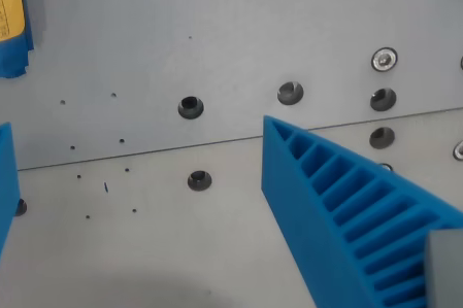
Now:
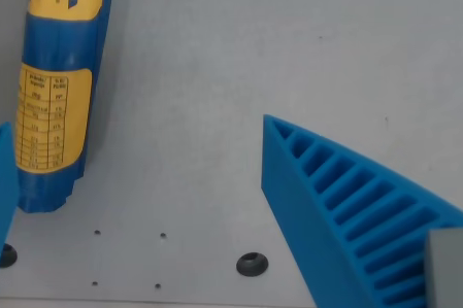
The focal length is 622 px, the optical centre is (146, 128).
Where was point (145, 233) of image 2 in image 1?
[99, 96]
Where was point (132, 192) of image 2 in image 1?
[79, 62]
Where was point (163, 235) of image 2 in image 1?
[113, 94]
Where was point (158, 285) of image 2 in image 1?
[122, 140]
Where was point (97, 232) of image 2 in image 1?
[62, 102]
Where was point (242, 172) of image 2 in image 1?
[159, 28]
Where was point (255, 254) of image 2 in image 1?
[191, 98]
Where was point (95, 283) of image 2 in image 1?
[73, 147]
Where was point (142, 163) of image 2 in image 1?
[80, 35]
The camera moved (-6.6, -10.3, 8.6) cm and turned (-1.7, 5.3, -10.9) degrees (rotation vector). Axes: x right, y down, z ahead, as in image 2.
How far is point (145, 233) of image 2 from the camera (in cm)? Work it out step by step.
In image 1: (99, 96)
Lens distortion: small
Without the rotation = (99, 96) rotated by (1.7, -5.3, 10.9) degrees = (50, 63)
Parallax in y = 63 - 233 = -170 px
Pixels from centre = 63 - 128 = -65 px
Depth = (focal length * move down - pixels from centre * move ahead) / parallax = (622 * (-10.3) - (-65) * 8.6) / (-170) = (-6406.6 - (-559)) / (-170) = -5847.6 / (-170) = 34.4 cm
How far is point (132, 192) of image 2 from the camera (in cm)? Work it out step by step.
In image 1: (79, 62)
Lens distortion: small
Without the rotation = (79, 62) rotated by (1.7, -5.3, 10.9) degrees = (36, 25)
Parallax in y = 25 - 192 = -167 px
Pixels from centre = 25 - 128 = -103 px
Depth = (focal length * move down - pixels from centre * move ahead) / parallax = (622 * (-10.3) - (-103) * 8.6) / (-167) = (-6406.6 - (-885.8)) / (-167) = -5520.8 / (-167) = 33.1 cm
